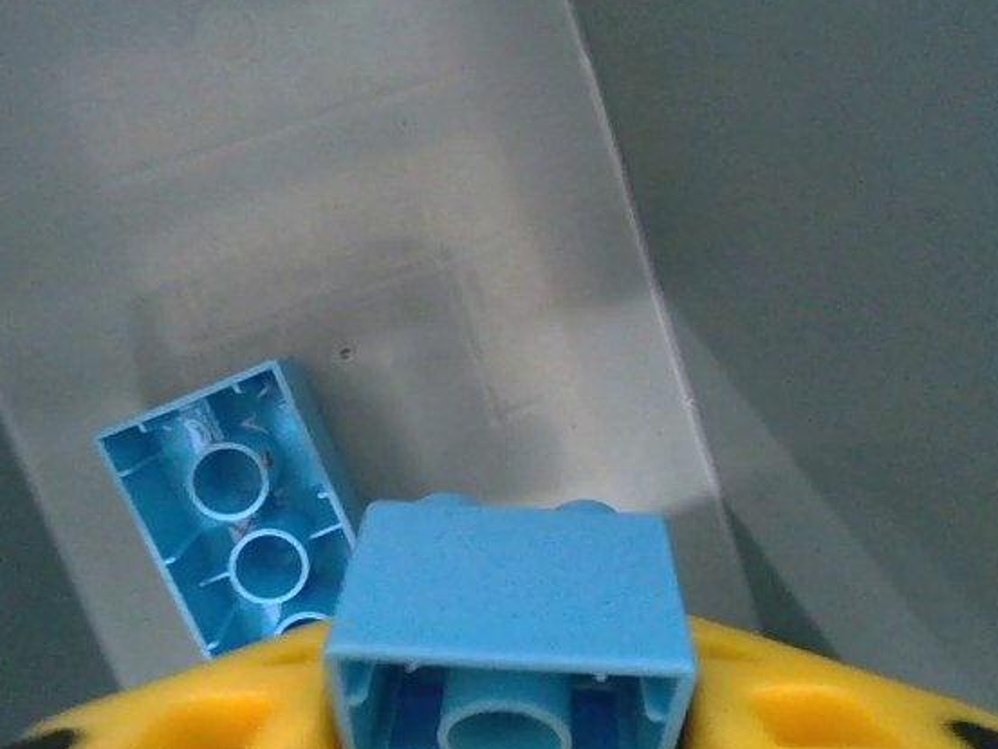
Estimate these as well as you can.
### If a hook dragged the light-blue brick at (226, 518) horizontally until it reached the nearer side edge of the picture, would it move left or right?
left

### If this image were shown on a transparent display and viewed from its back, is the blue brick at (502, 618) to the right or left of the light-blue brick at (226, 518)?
left

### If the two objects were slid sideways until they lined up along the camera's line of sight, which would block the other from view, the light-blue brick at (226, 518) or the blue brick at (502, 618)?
the blue brick

